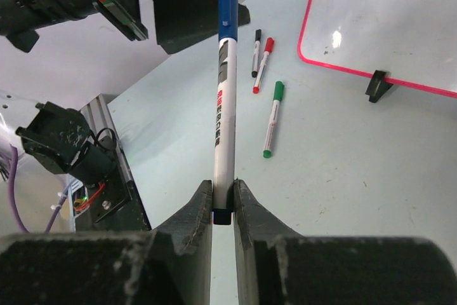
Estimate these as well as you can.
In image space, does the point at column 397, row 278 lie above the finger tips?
no

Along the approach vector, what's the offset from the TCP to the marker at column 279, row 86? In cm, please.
27.0 cm

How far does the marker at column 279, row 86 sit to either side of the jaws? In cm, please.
right 8.5 cm

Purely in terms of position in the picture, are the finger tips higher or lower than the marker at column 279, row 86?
lower

